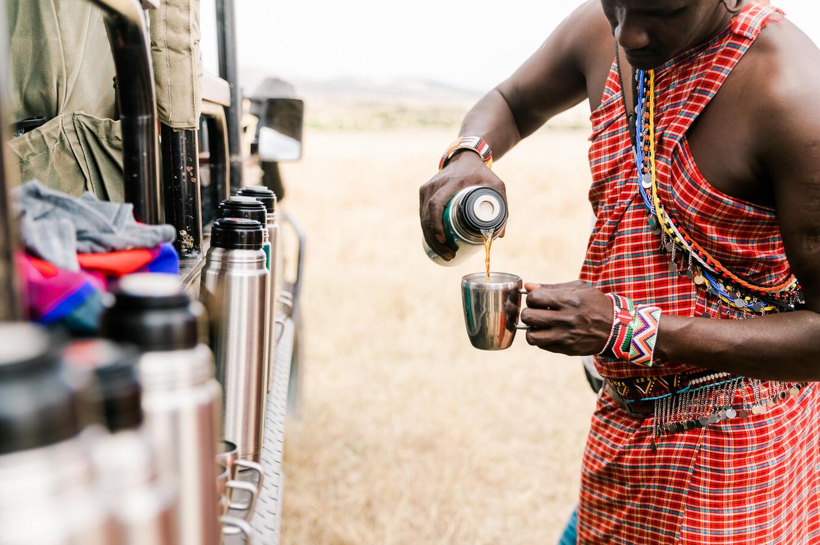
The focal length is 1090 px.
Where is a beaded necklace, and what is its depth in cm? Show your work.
Pixel: (680, 238)
Edge pixels: (616, 48), (749, 312)
Span in pixels = √((749 − 616)² + (312 − 48)²) = 296 px
Physical span ≈ 40.4 cm
Depth = focal length × physical span ÷ span in pixels = 1090 × 40.4 ÷ 296 = 148.8 cm
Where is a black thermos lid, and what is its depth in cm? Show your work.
Pixel: (154, 314)
Edge pixels: (107, 309), (202, 321)
Span in pixels = √((202 − 107)² + (321 − 309)²) = 96 px
Physical span ≈ 7.2 cm
Depth = focal length × physical span ÷ span in pixels = 1090 × 7.2 ÷ 96 = 81.8 cm
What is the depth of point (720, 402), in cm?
152.0
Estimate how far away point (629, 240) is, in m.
1.541
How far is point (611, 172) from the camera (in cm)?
158.9
